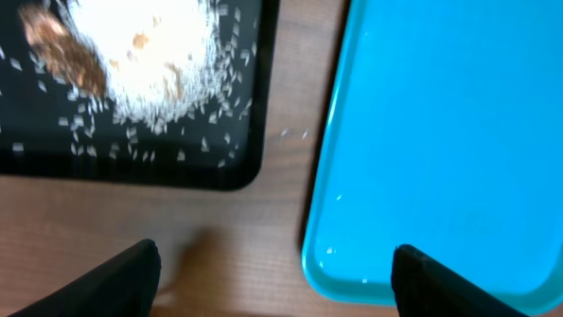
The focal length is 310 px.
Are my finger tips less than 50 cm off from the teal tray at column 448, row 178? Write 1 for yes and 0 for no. 1
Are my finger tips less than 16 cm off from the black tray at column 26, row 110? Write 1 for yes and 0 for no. 0
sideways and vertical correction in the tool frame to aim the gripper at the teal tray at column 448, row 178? 16.5 cm to the right; 8.4 cm down
